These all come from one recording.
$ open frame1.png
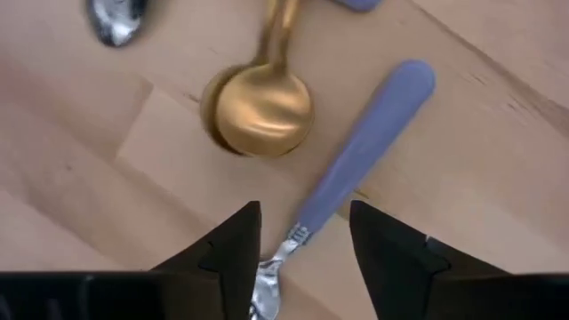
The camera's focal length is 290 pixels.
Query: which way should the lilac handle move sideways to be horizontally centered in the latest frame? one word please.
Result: left
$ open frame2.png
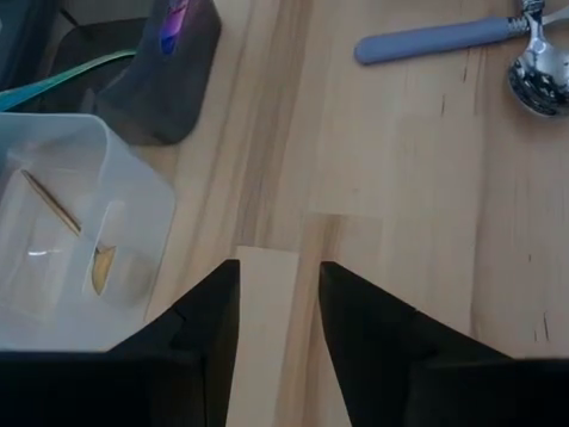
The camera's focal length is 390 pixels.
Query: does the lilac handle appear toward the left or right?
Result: right
